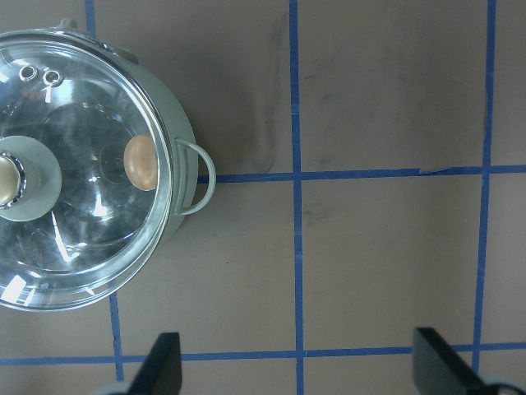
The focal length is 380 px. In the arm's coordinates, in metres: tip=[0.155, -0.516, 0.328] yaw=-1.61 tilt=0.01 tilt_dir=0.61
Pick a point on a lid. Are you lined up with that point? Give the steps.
Lid: pixel (80, 228)
Going straight down, the gripper lands at: (277, 222)
Offset right in the image: about -0.218 m
Offset up in the image: about 0.007 m
Image right, in the arm's axes = (cos(yaw), sin(yaw)) = (cos(-1.61), sin(-1.61)) = (-0.039, -0.999)
Image up, in the arm's axes = (-sin(yaw), cos(yaw)) = (0.999, -0.039)
Move = offset right * image right + offset up * image up = -0.218 * (-0.039, -0.999) + 0.007 * (0.999, -0.039) = (0.015, 0.218) m
Goal = tip + move = (0.155, -0.516) + (0.015, 0.218) = (0.170, -0.298) m
Length of the move = sqrt(0.015^2 + 0.218^2) = 0.219 m
Lined up (within 0.02 m)? 0.219 >= 0.02, so no
